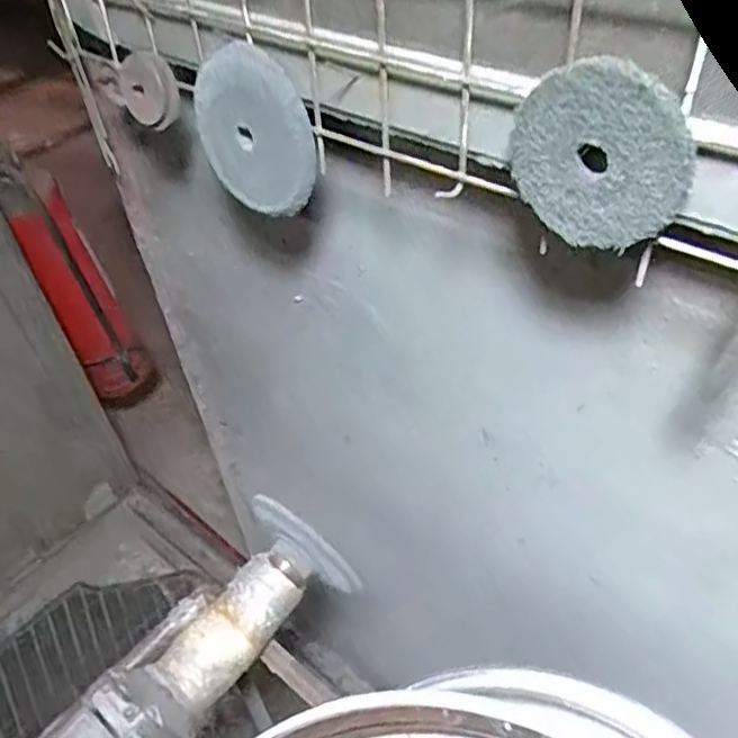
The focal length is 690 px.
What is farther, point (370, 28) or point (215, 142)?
point (215, 142)

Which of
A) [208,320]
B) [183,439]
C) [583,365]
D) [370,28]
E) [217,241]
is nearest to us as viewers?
[370,28]

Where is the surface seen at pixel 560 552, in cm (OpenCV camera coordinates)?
(18.1, 17.4, 65.5)

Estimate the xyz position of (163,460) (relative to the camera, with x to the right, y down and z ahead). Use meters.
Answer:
(-0.571, 0.255, 1.931)

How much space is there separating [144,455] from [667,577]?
1.598m

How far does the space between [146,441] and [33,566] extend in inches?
18.80

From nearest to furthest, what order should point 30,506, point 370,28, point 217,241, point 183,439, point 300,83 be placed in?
point 370,28 < point 300,83 < point 217,241 < point 30,506 < point 183,439

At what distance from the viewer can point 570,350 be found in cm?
50.8

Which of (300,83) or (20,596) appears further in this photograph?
(20,596)

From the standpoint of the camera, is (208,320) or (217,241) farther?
(208,320)

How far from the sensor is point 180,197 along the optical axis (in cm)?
68.2

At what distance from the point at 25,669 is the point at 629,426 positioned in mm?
1417

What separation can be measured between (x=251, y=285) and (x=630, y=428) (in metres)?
0.402

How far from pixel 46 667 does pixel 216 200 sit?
4.029 feet

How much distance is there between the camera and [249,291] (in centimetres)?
73.1

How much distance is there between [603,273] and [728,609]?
0.992ft

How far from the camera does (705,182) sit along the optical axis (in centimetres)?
31.7

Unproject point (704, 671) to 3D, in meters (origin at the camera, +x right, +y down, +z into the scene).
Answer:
(0.301, 0.271, 0.623)

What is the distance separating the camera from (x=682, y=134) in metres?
0.297

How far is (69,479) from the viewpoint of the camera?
1.468 meters

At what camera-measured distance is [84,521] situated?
152.5cm

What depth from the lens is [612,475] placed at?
1.815 ft

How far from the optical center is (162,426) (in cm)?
185.8
